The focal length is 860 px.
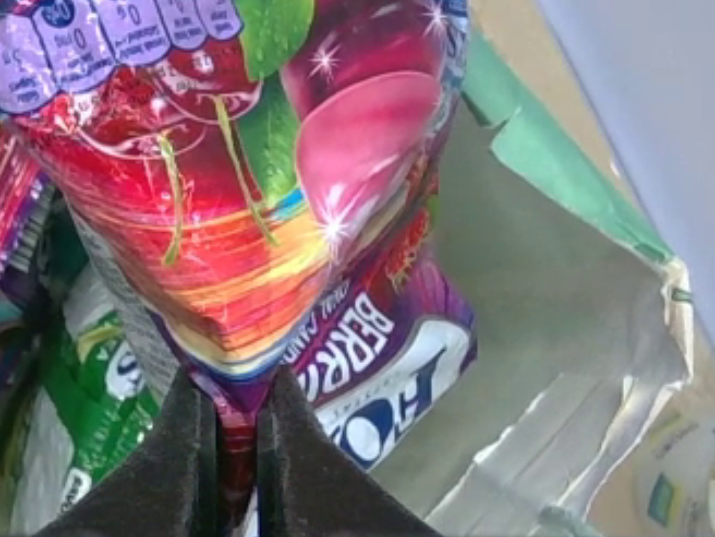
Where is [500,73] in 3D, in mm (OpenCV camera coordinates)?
(34, -48, 218)

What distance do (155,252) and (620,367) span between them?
0.478ft

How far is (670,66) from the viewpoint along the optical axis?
1.658 feet

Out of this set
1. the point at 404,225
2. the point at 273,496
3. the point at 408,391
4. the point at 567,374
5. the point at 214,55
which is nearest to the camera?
the point at 273,496

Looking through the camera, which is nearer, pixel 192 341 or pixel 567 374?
pixel 192 341

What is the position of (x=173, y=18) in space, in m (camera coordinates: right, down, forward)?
(-0.024, -0.033, 0.112)

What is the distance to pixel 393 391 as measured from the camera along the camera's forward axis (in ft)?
0.581

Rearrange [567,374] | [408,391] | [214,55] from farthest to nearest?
[567,374]
[408,391]
[214,55]

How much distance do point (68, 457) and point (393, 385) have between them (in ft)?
0.317

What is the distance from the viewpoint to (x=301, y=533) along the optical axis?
7.6cm

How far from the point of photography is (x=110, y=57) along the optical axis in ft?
0.355

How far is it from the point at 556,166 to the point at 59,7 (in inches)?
5.53

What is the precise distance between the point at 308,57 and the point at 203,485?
63 mm

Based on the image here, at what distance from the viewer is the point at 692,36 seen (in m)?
0.485

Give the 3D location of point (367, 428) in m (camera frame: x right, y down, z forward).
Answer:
(0.002, 0.032, 0.174)

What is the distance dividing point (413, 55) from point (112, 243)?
0.054m

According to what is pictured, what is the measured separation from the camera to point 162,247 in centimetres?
11.3

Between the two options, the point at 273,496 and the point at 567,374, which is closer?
the point at 273,496

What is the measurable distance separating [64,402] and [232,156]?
0.135 metres

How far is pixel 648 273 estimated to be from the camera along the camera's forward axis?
0.218 meters

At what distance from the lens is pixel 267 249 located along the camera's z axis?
4.64 inches

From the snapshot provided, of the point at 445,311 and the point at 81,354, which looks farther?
the point at 81,354

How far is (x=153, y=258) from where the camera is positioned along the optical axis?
0.372 feet
